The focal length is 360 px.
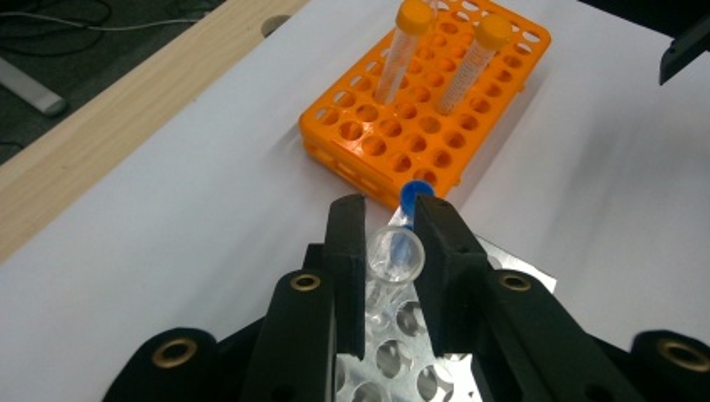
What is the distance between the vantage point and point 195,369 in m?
0.054

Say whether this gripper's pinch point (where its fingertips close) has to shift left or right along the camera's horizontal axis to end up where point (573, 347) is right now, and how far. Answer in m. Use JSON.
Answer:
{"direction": "right", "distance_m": 0.023}

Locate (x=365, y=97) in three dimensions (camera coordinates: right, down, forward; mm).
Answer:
(9, -83, 291)

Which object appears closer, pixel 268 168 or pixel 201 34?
pixel 268 168

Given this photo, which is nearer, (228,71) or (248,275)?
(248,275)

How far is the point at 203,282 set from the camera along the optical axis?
266mm

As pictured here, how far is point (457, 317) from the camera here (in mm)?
80

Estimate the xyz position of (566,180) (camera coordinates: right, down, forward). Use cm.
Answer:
(19.3, -1.9, 32.9)

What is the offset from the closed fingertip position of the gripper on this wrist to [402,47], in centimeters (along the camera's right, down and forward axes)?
(2.2, -10.8, 12.4)

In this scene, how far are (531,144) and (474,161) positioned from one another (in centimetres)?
6.3

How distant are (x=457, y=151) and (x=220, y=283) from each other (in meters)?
0.202

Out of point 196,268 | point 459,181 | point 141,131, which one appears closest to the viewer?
point 196,268

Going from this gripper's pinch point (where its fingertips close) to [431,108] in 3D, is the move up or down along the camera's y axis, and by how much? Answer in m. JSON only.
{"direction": "up", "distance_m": 0.082}

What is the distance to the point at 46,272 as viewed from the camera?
260 mm

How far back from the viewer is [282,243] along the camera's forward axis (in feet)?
0.928

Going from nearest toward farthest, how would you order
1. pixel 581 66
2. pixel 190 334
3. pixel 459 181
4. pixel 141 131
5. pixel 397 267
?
pixel 190 334 < pixel 397 267 < pixel 459 181 < pixel 141 131 < pixel 581 66

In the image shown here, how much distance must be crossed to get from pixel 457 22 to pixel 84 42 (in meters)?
1.452

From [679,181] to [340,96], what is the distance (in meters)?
0.324

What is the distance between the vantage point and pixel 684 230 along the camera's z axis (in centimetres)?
31.4

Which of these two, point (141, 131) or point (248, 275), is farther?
point (141, 131)

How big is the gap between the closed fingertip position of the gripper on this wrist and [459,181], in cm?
20.3

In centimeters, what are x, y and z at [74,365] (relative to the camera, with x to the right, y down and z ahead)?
(-18.3, 10.8, 23.5)

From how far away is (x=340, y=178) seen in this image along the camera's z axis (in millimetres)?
312

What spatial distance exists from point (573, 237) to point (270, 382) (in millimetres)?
321

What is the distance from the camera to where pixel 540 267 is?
0.290 m

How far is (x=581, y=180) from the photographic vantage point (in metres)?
0.330

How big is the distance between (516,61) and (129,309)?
1.229 feet
